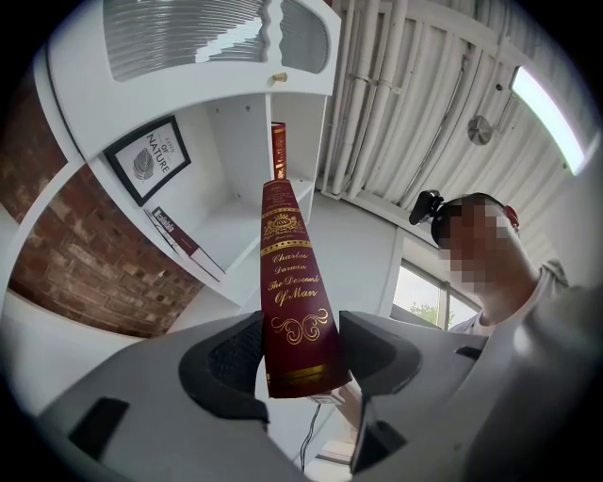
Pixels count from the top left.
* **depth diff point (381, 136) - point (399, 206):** -0.40 m.
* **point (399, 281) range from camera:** 1.42 m.
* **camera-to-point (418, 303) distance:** 1.30 m.
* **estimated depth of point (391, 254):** 1.25 m.
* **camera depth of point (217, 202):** 0.52 m.
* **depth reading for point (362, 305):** 0.96 m.
